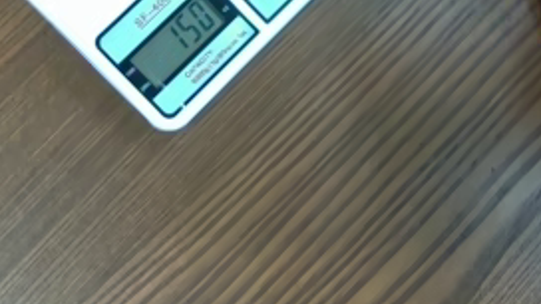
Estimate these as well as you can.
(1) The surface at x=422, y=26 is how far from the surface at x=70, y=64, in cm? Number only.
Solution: 19.7
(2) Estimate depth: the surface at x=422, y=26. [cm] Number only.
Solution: 37.7
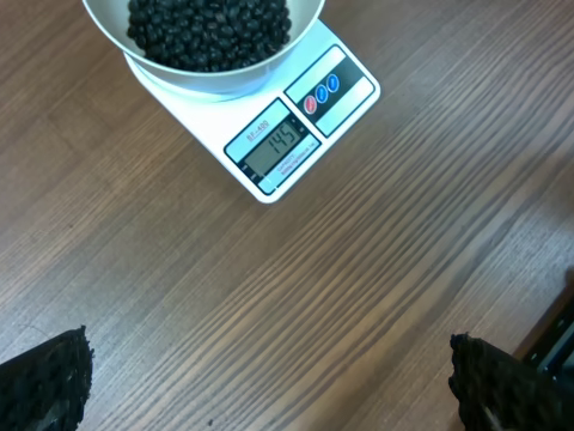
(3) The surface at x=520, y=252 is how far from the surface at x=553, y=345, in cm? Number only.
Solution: 8.5
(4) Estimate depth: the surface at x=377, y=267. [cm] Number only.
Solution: 34.7
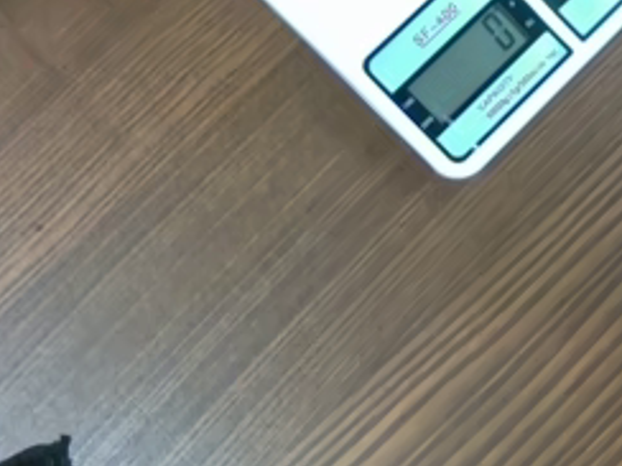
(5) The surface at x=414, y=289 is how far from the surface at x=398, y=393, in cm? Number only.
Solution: 4.2
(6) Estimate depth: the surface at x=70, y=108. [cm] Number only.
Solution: 35.7
